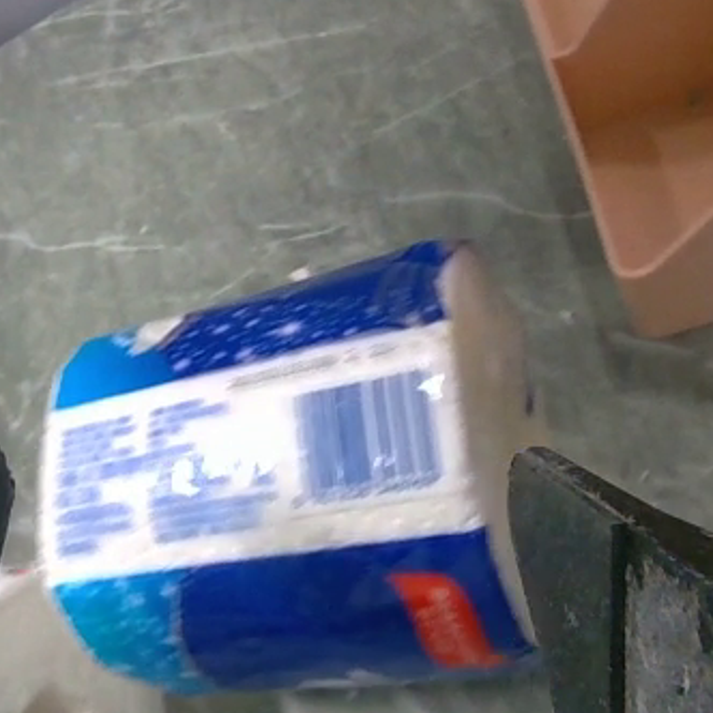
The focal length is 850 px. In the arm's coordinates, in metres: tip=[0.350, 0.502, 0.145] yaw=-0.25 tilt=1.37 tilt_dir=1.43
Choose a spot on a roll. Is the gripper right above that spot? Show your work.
Roll: pixel (278, 464)
Where the gripper would land: (335, 492)
Gap right in the picture ~ -0.012 m
Gap up in the picture ~ 0.007 m
Picture right, in the arm's axes = (cos(yaw), sin(yaw)) = (cos(-0.25), sin(-0.25)) = (0.969, -0.247)
Picture up, in the arm's axes = (-sin(yaw), cos(yaw)) = (0.247, 0.969)
Move = gap right * picture right + gap up * picture up = -0.012 * (0.969, -0.247) + 0.007 * (0.247, 0.969) = (-0.010, 0.010) m
Target = tip + move = (0.350, 0.502) + (-0.010, 0.010) = (0.340, 0.512) m
Distance to move = sqrt((-0.010)**2 + 0.010**2) = 0.014 m
Lined up (within 0.02 m)? 0.014 < 0.02, so yes
